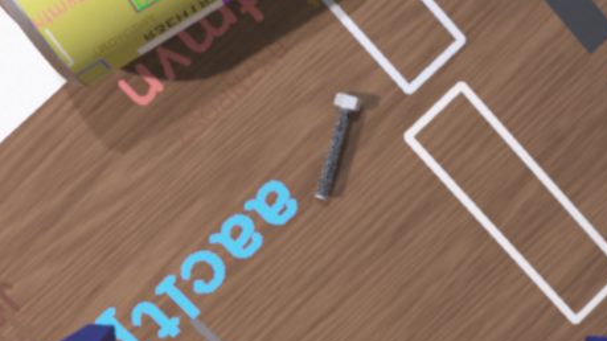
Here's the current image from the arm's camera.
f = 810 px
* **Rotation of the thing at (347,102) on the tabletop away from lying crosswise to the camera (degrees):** 74
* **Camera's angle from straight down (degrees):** 6
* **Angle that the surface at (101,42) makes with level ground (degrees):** 51
